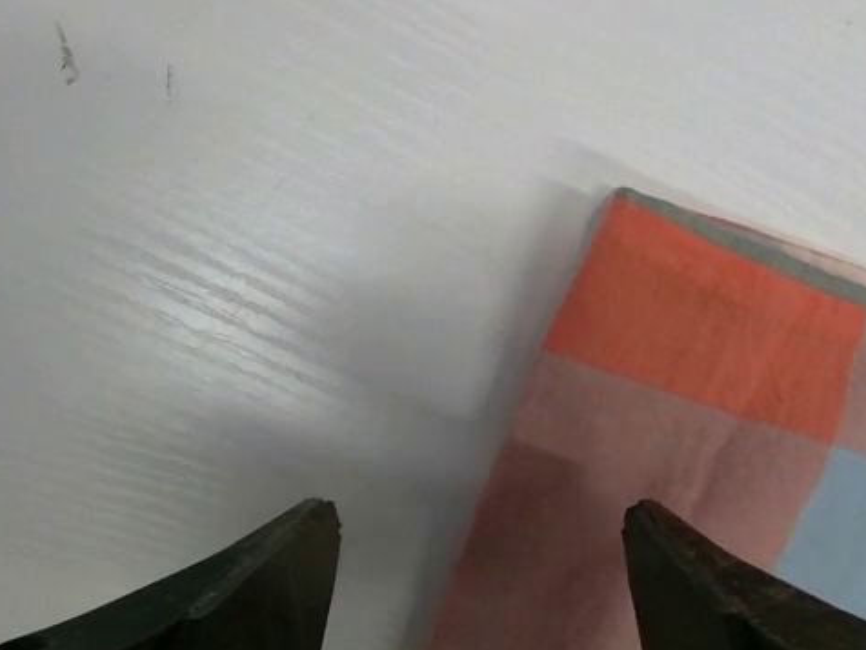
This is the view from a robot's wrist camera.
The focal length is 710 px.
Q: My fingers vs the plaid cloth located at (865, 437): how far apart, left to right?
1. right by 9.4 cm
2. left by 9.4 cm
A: 1.
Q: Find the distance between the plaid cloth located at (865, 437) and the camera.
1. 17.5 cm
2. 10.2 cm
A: 1.
